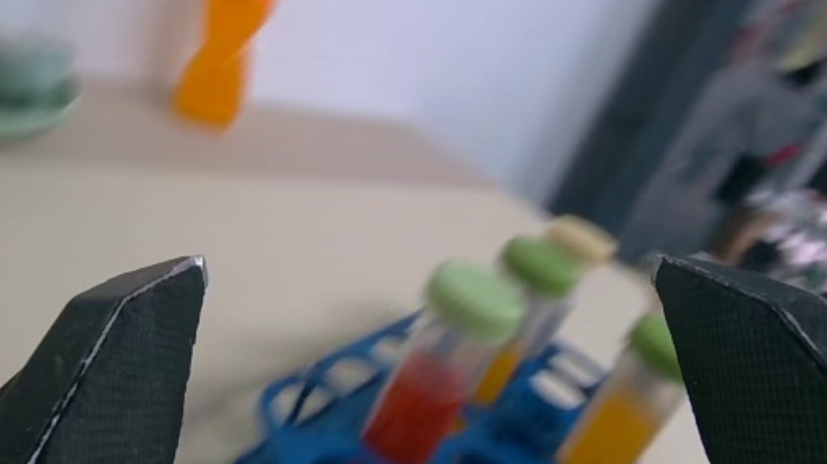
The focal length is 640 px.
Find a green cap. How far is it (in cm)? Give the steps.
Position in the image: (474, 300)
Opposite edges: (431, 274), (518, 326)
Size in the image = √((518 - 431)² + (326 - 274)²) = 101 px
Real size ≈ 3.4 cm
Distance from the camera = focal length · real size / size in the image = 640 · 3.4 / 101 = 21.5 cm
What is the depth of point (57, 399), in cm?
6.1
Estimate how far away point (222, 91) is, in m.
0.608
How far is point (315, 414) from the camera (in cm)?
25.7
